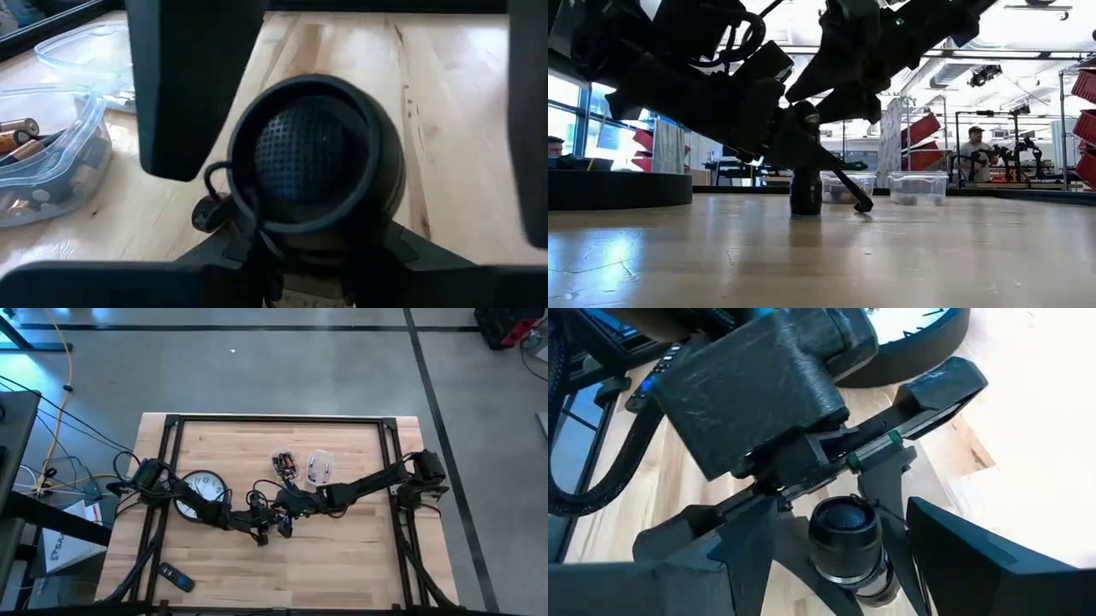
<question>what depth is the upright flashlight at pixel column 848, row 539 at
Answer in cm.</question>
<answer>11.5 centimeters.</answer>
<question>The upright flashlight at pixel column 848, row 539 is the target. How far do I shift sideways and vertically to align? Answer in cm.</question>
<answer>Right 0.1 centimeters; down 1.5 centimeters.</answer>
